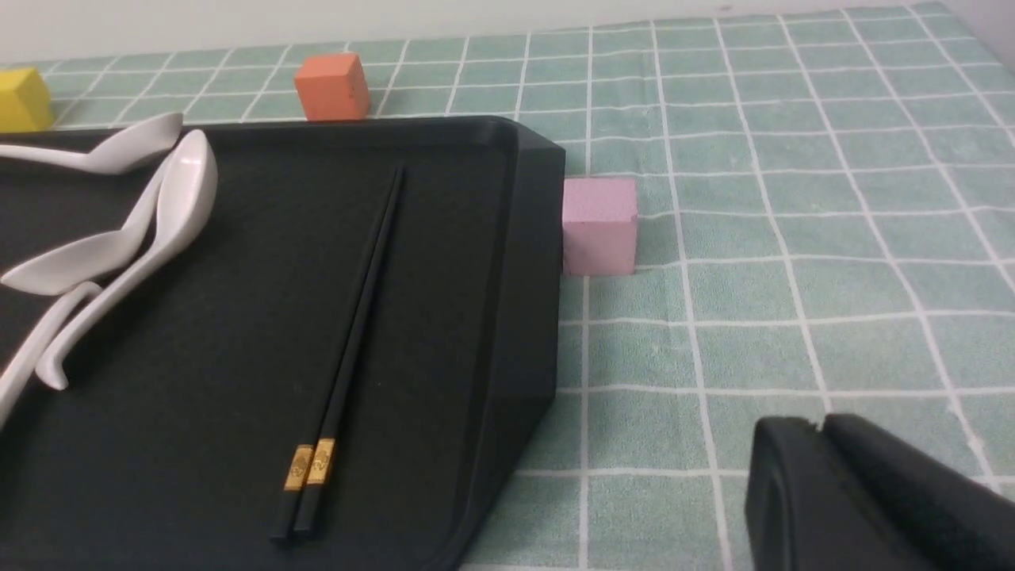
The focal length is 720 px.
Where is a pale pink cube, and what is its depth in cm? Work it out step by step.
Location: (599, 225)
Opposite edges: (600, 178), (600, 276)
Size in pixels = 276 - 178 = 98 px
Actual size ≈ 4.8 cm
Depth = focal length · actual size / size in pixels = 720 · 4.8 / 98 = 35.3 cm
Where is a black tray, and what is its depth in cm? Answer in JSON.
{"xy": [238, 445], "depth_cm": 29.5}
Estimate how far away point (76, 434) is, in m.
0.31
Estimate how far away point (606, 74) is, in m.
0.50
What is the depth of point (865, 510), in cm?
8.8
